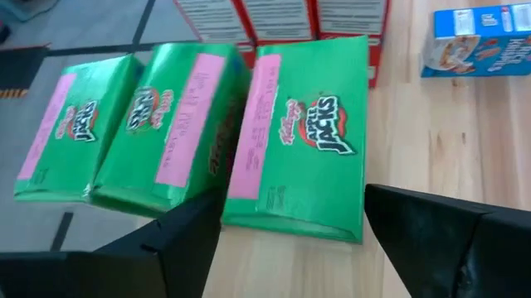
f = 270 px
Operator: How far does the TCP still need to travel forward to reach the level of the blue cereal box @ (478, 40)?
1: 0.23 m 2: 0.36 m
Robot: 1
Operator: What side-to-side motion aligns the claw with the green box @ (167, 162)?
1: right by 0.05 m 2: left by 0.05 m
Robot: 2
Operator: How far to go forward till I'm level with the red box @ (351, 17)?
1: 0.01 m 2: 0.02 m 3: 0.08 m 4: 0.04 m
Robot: 3
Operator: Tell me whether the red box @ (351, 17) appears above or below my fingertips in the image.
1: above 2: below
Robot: 1
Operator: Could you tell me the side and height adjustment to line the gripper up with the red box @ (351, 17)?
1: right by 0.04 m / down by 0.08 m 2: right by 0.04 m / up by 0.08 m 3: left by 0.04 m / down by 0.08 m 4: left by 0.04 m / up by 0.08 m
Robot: 2
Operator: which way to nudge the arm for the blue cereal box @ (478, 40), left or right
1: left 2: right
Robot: 2
